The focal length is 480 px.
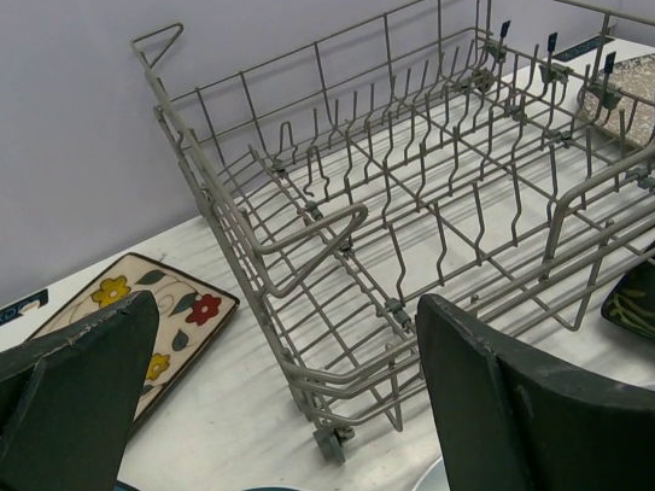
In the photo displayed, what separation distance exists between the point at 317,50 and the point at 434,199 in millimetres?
261

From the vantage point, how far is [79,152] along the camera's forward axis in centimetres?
55.9

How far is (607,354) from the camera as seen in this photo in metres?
0.419

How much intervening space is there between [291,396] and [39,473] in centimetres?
37.5

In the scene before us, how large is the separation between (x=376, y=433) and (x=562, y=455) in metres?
0.361

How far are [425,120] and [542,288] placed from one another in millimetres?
463

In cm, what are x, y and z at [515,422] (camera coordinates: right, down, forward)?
(3.2, 3.0, 8.2)

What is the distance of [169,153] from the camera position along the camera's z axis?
0.614 m

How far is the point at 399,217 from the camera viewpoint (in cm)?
55.9

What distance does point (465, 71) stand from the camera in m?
0.755

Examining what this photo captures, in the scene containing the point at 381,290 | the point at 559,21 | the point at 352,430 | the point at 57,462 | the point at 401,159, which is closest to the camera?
the point at 57,462

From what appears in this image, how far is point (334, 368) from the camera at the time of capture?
44.9 cm

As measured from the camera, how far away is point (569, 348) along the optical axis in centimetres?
43.0

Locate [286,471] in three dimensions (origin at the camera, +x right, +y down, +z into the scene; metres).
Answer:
(-0.035, 0.189, 0.393)

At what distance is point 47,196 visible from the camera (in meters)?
0.568

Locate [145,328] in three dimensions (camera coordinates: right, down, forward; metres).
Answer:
(-0.054, 0.025, 0.137)

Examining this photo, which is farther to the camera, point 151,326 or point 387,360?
point 387,360

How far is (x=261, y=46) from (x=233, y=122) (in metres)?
0.104

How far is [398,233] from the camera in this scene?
56.3 centimetres

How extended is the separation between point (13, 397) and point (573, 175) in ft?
2.056

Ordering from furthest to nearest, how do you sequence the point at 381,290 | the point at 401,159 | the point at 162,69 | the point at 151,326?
the point at 401,159 → the point at 162,69 → the point at 381,290 → the point at 151,326

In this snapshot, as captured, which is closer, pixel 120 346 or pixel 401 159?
pixel 120 346

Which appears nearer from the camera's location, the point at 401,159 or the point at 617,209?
the point at 617,209
